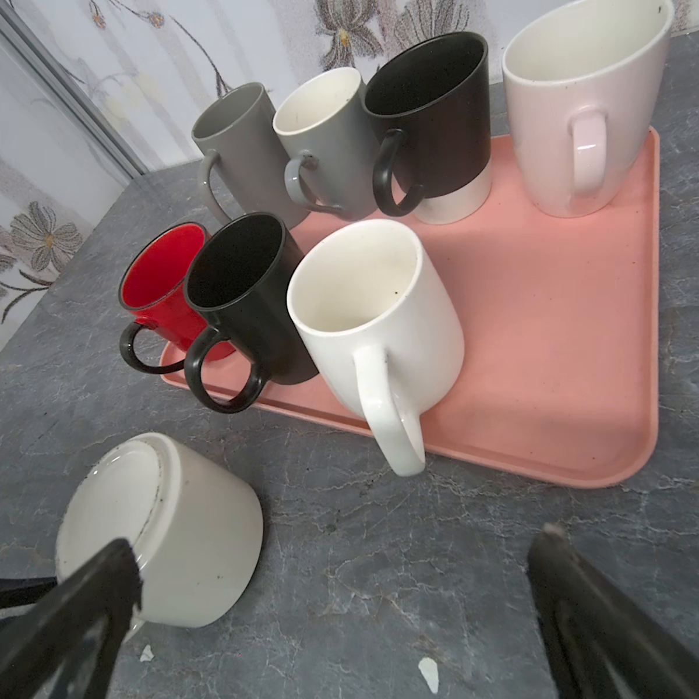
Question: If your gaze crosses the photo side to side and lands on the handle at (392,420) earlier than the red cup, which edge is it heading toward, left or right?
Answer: Left.

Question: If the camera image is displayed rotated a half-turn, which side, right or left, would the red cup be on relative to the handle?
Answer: Right.

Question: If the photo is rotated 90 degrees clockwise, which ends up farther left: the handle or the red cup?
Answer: The handle.

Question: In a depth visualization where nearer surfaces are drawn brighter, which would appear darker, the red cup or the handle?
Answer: The red cup.

